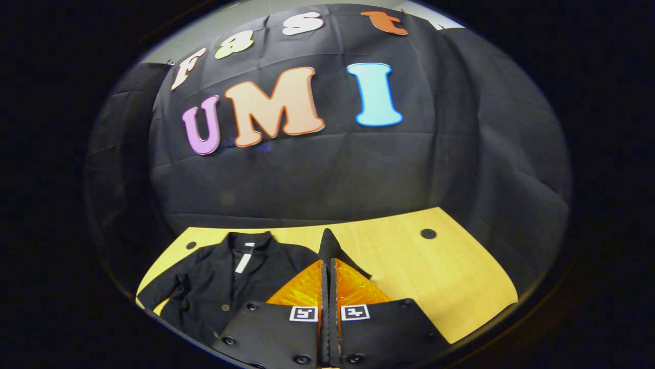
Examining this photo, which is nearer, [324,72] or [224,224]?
[324,72]

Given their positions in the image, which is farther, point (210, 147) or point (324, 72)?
point (210, 147)

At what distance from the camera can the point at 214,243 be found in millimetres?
495

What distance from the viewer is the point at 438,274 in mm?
286

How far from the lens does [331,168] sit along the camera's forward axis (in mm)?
592

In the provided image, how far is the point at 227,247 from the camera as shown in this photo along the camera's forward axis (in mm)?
452

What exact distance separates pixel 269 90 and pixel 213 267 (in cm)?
69.5

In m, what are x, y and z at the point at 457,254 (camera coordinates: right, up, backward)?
(0.354, -0.164, -0.320)

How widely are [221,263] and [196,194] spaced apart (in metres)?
0.538

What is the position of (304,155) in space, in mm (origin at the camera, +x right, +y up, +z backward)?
(-68, 185, -582)

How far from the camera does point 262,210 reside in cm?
70.1

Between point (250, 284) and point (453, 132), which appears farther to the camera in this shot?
point (453, 132)

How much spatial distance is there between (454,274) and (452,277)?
12mm

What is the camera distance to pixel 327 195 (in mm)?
638

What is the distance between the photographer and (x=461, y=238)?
1.214ft

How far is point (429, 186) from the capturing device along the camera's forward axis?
56.2cm

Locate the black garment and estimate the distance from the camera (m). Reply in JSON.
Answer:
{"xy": [215, 280], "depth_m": 0.318}

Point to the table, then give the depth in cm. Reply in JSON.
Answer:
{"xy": [439, 277], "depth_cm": 27.9}

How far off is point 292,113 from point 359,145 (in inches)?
10.72
